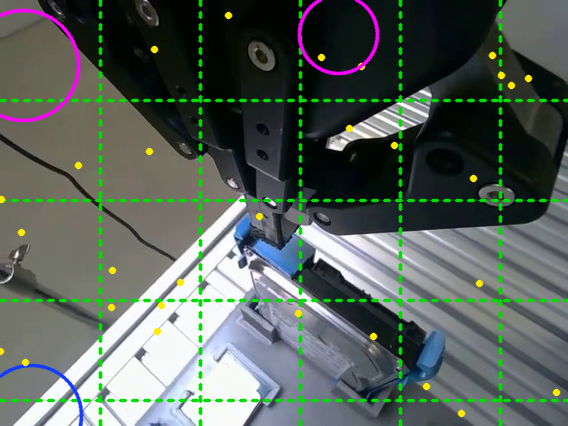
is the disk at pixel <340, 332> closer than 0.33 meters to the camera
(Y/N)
Y.
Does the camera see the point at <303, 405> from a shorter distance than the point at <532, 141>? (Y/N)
N.
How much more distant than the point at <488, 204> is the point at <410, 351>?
0.087 meters.
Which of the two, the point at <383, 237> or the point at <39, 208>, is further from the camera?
The point at <39, 208>.
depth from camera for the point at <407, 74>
0.060 meters.
